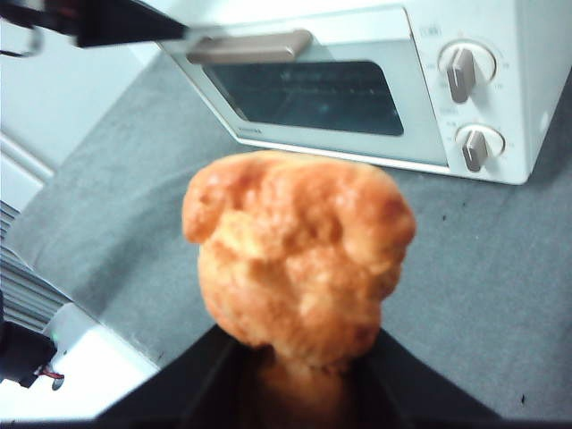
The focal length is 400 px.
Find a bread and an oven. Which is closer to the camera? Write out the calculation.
Bread: pixel (299, 255), depth ~ 8.0 cm
Oven: pixel (527, 89), depth ~ 26.5 cm
Compare the depths: 8.0 < 26.5
Closer to the camera: bread
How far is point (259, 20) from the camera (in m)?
0.328
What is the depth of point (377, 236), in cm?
7.8
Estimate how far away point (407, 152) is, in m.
0.387
